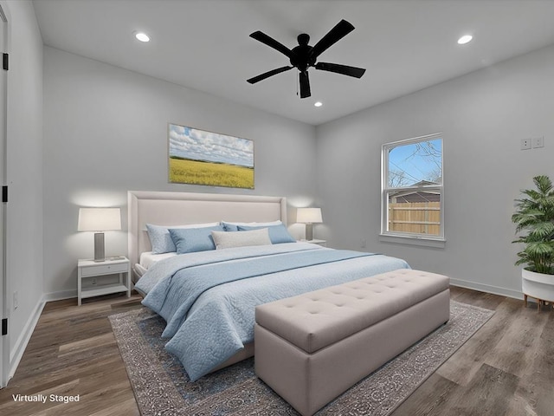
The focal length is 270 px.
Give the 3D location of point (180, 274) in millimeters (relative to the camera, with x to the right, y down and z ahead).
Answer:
(-797, 547, 2254)

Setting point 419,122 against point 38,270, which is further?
point 419,122

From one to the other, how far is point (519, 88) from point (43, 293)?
19.6 feet

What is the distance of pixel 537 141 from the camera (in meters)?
3.09

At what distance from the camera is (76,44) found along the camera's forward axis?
3.05m

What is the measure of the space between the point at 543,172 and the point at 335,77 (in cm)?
266

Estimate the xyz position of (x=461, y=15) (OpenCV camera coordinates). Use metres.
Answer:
(1.71, -1.78, 2.52)

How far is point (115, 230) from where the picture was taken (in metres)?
3.21

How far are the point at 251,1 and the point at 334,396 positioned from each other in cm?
300

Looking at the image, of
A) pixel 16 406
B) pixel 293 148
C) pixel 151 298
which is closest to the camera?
pixel 16 406

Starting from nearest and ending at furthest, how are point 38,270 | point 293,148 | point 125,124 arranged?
point 38,270 < point 125,124 < point 293,148

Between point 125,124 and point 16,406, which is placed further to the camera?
point 125,124

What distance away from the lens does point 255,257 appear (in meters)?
2.85

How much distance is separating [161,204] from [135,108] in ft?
4.32

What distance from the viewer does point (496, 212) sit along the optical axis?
3391 mm

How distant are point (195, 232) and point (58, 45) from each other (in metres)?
2.60

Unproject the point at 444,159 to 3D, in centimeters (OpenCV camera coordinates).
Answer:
(240, -70, 391)

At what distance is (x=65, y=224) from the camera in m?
3.21

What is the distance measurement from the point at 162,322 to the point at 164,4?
287cm

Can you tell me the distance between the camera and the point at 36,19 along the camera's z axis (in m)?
2.65

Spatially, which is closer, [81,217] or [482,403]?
[482,403]

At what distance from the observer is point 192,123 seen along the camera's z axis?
162 inches

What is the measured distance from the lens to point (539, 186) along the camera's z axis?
292cm
